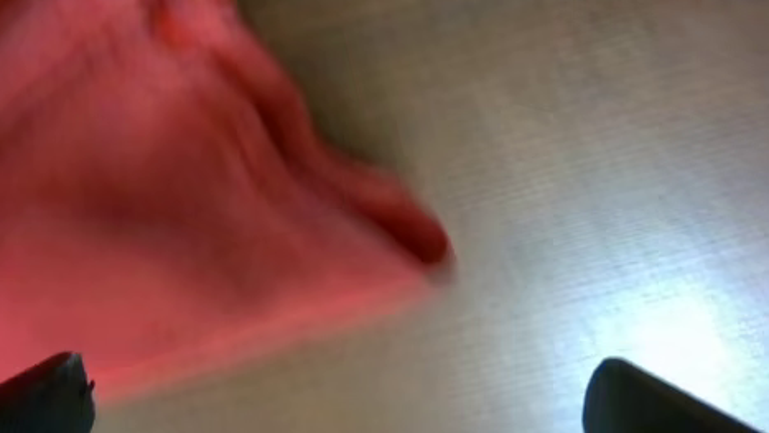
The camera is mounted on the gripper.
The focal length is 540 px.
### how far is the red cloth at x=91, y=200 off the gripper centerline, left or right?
6.8 cm left

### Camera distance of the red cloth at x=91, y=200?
14.7 cm

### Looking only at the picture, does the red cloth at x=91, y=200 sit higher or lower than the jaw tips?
higher

